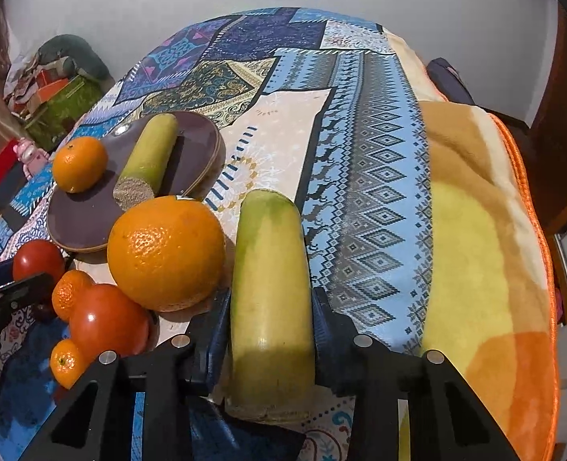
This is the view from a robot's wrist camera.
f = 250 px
is the big orange at pixel (x=166, y=253) behind the point at (x=295, y=119) depth-wise
Return JSON. -> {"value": false}
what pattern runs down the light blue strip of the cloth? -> it has a column of dark diamond shapes with smaller geometric designs around them.
What's the camera's distance to the plate at pixel (x=200, y=161) in inches? Return JSON. -> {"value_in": 7.4}
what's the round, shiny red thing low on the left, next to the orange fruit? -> a tomato
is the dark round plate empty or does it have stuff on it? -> it's got stuff on it, an orange fruit and a greenish stick-shaped piece.
How much distance lies between the big orange at pixel (x=166, y=253) and the point at (x=200, y=417), point to point in inches? Return JSON. -> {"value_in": 3.3}
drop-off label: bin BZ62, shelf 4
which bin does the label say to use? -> bin BZ62
